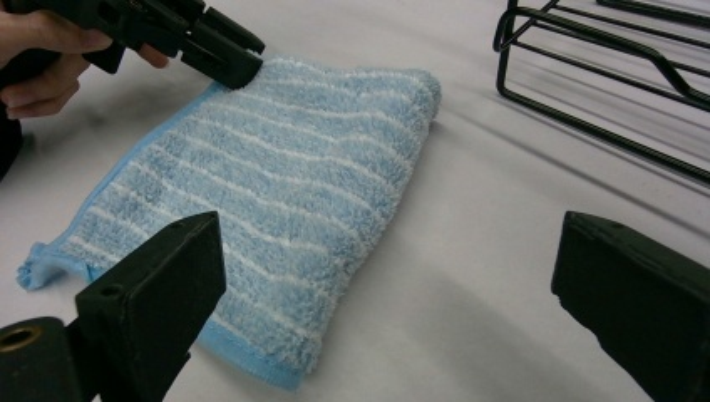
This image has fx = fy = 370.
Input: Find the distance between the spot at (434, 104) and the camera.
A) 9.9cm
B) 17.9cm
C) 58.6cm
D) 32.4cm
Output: B
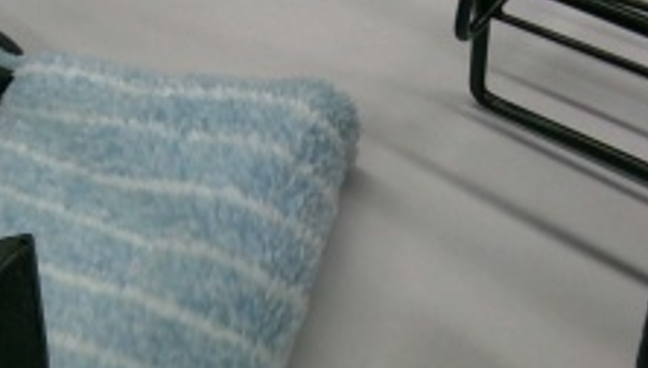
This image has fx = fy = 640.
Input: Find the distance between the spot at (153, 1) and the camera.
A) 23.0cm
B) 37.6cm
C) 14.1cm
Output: A
